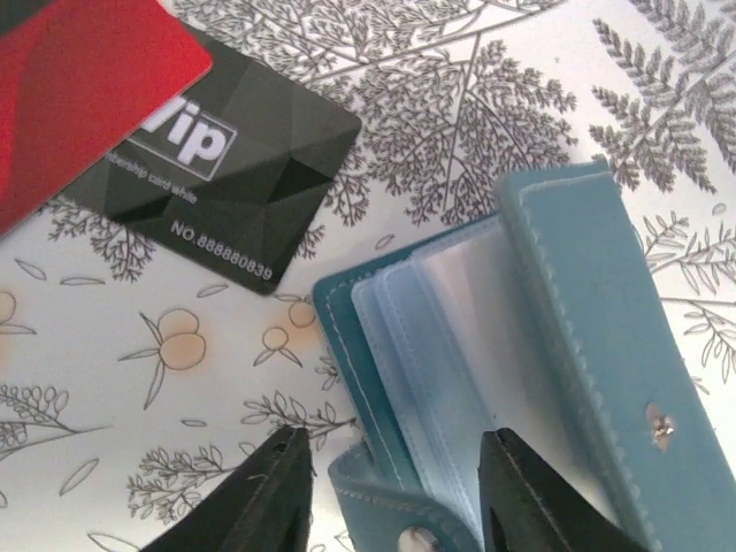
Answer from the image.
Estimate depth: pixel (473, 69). about 13.8 cm
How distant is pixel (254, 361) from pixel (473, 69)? about 9.9 cm
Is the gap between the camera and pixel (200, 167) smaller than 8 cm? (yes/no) no
